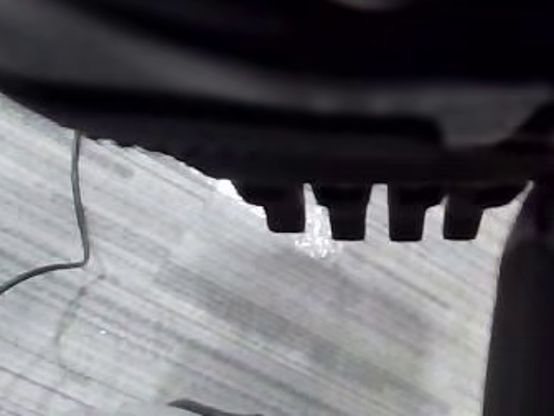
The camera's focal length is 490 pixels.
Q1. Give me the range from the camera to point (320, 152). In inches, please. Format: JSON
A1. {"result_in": 2.6}

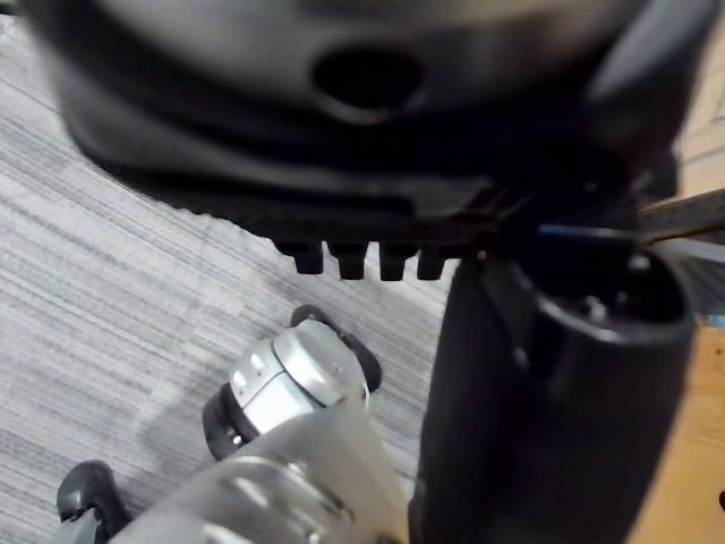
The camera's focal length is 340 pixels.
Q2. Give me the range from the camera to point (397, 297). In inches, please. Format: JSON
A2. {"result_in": 25.9}

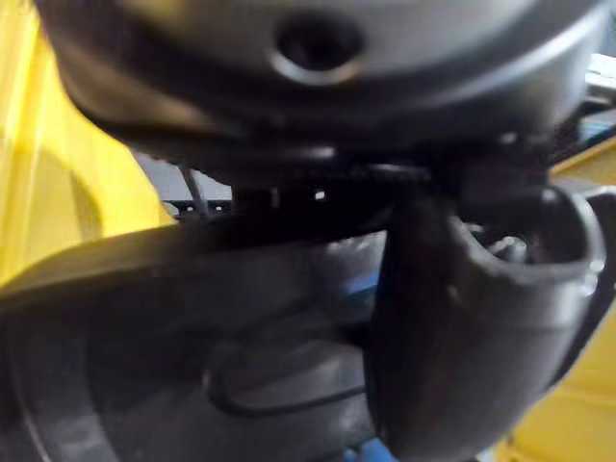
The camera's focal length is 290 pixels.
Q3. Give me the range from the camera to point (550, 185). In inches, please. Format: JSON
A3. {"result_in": 2.2}

